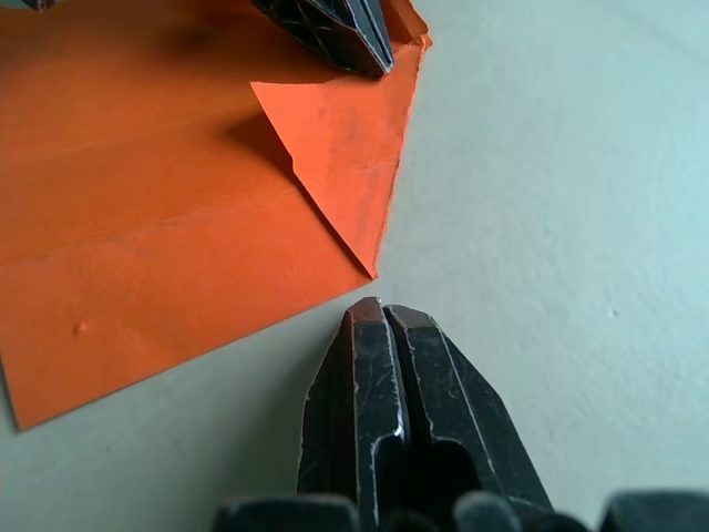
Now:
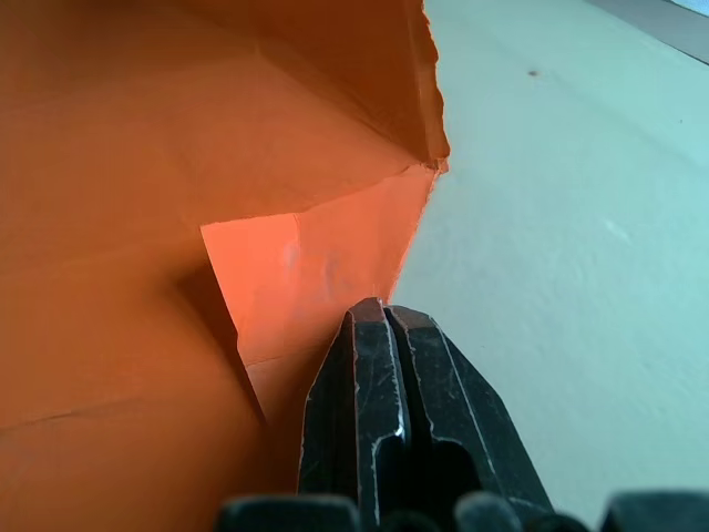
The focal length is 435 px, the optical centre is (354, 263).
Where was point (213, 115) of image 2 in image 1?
out of view
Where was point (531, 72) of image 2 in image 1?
out of view
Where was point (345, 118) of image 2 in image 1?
out of view
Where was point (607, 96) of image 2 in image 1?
out of view
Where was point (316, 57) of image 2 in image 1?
out of view
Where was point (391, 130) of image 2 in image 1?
out of view
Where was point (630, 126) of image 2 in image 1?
out of view
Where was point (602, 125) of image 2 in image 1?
out of view
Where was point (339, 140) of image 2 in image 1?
out of view
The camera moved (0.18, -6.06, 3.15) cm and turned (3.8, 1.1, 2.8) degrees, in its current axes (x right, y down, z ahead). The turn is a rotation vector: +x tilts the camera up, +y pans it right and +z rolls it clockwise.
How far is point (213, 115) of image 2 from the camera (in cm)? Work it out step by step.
Match in image 1: out of view, so can't triangulate
Depth by eye ≈ 13.8 cm
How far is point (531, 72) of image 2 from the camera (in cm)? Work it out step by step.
Match in image 1: out of view, so can't triangulate
Depth by eye ≈ 16.8 cm
